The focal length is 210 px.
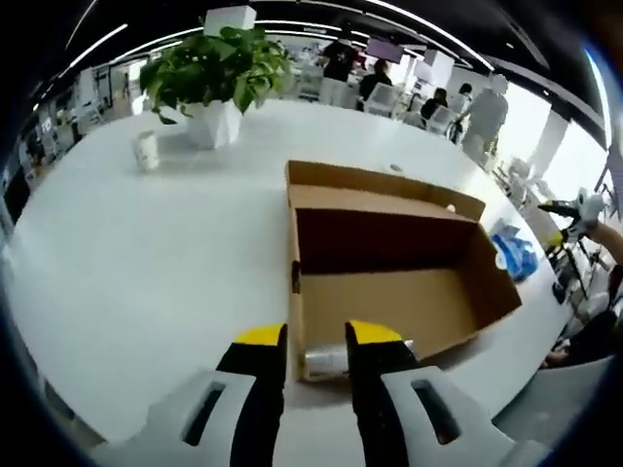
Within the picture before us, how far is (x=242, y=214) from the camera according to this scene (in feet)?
1.002

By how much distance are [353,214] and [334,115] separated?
715 millimetres

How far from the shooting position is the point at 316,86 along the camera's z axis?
2453 millimetres

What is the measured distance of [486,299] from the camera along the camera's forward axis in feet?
0.731

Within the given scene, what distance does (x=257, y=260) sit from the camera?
0.844 feet

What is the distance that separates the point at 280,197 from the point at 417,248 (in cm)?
23.4

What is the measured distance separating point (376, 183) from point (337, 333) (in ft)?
0.892

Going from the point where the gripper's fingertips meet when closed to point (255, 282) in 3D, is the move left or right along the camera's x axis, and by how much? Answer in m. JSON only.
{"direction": "left", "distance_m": 0.073}

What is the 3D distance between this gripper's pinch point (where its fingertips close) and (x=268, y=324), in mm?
109

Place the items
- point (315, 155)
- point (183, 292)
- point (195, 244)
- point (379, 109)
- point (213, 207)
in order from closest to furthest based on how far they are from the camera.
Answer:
point (183, 292) → point (195, 244) → point (213, 207) → point (315, 155) → point (379, 109)

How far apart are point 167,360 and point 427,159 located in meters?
0.835

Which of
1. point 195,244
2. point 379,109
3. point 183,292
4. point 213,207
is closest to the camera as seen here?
point 183,292

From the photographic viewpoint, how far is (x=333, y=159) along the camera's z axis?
1.550ft

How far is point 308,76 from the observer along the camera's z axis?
93.28 inches

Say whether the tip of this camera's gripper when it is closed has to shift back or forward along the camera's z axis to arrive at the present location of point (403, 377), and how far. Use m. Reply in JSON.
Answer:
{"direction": "back", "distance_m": 0.069}

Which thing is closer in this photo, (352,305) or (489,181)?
(352,305)

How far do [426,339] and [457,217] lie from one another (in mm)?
179

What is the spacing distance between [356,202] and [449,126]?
10.893 ft

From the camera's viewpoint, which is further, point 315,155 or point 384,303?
point 315,155

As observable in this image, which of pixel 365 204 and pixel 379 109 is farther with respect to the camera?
pixel 379 109

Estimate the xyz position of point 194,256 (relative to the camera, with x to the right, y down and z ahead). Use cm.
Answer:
(-16.7, 3.3, 24.1)

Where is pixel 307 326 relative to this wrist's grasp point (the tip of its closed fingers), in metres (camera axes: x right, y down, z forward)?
(-0.010, 0.053, 0.084)

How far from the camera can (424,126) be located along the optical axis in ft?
8.325

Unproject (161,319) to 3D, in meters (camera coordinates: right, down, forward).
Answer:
(-0.185, 0.104, 0.174)

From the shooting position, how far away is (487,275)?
22.8 centimetres

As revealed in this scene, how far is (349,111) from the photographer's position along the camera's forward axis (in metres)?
0.869

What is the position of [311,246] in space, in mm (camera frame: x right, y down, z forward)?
(-8, 17, 236)
